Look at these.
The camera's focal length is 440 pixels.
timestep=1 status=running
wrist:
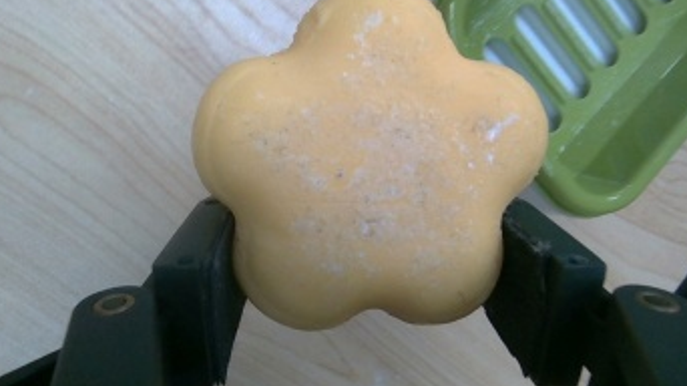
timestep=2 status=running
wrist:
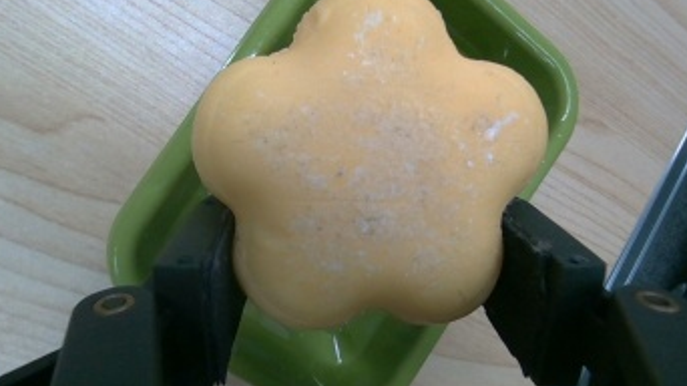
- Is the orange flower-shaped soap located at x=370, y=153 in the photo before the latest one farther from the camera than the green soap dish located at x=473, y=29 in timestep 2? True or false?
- false
